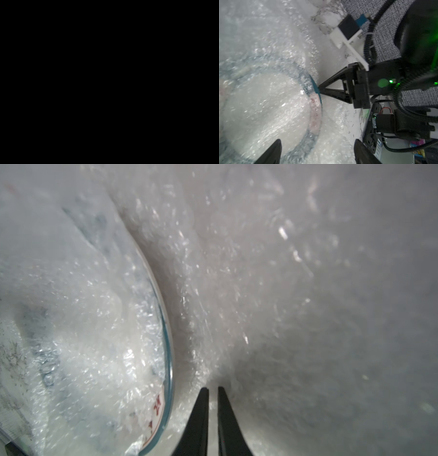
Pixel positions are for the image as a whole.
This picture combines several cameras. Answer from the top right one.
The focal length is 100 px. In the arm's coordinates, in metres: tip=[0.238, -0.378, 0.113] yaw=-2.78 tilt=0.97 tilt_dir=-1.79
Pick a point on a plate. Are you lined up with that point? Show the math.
Plate: at (315, 108)
Where the gripper would land, going straight down: (281, 132)
Error right in the picture: about 0.068 m
Error up in the picture: about 0.042 m
Picture right, in the arm's axes = (cos(yaw), sin(yaw)) = (cos(-2.78), sin(-2.78)) = (-0.935, -0.354)
Picture up, in the arm's axes = (-sin(yaw), cos(yaw)) = (0.354, -0.935)
Move = error right * picture right + error up * picture up = 0.068 * (-0.935, -0.354) + 0.042 * (0.354, -0.935) = (-0.049, -0.063) m
Target = tip + move = (0.238, -0.378) + (-0.049, -0.063) = (0.189, -0.441) m
Length of the move = sqrt((-0.049)^2 + (-0.063)^2) = 0.080 m
Lined up (within 0.02 m)? 0.080 >= 0.02, so no
